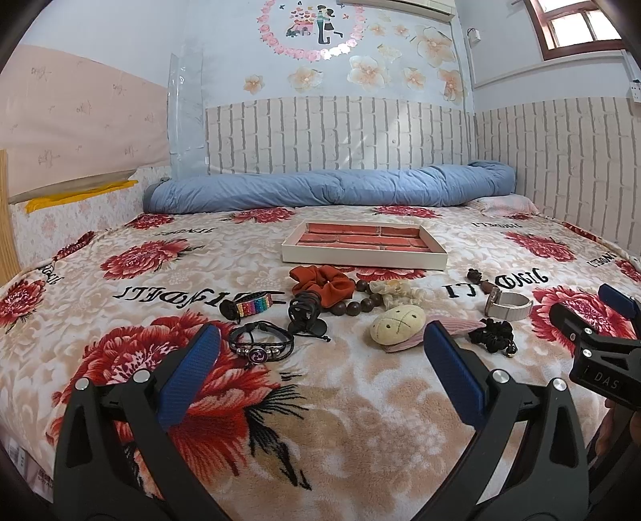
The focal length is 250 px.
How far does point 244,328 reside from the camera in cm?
27.6

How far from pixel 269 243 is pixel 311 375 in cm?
42.9

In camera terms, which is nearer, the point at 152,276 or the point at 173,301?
the point at 173,301

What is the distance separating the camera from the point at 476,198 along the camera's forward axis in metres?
1.054

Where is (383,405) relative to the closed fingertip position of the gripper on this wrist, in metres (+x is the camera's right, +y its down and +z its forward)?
(0.052, 0.089, 0.043)

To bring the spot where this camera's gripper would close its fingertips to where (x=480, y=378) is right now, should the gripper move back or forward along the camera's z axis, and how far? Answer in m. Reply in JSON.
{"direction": "back", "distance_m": 0.066}

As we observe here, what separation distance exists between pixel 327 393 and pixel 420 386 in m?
0.083

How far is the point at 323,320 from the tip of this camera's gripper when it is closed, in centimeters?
18.9

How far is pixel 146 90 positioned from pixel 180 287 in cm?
133.3

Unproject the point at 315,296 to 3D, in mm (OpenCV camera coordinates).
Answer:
(-5, 48, 288)

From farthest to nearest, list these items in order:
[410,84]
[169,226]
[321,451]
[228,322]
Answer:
[410,84], [169,226], [228,322], [321,451]

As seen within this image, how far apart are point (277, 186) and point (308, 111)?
2.089ft

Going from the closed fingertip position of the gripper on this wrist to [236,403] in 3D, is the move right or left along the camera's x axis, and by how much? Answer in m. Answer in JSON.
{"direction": "left", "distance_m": 0.071}

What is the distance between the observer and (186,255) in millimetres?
532

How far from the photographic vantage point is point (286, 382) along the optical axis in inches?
8.29

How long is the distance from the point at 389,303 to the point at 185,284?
0.349 meters

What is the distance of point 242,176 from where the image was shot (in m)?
1.160

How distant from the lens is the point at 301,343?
0.265 metres

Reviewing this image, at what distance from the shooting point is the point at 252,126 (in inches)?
53.06

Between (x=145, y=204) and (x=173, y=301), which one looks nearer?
(x=173, y=301)

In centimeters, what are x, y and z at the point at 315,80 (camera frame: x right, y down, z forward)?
(-3.4, -108.4, 126.0)

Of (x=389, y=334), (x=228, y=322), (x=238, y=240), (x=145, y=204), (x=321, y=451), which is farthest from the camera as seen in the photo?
(x=145, y=204)

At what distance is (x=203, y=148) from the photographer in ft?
4.472

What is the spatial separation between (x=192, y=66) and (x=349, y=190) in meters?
1.395

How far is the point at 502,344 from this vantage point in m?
0.205

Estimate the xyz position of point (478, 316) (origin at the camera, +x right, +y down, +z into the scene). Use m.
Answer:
(0.220, 0.086, 0.288)

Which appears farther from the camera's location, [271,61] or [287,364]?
[271,61]
